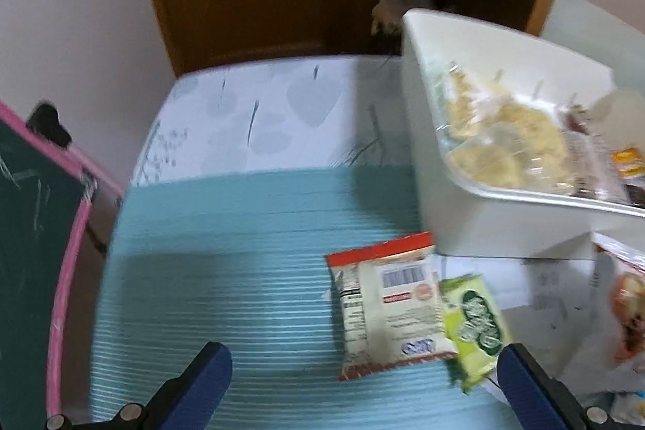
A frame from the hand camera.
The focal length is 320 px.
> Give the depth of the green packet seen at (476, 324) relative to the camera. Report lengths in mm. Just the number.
186
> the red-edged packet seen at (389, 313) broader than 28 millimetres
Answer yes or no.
Yes
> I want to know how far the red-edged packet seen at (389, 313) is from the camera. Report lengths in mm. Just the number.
184
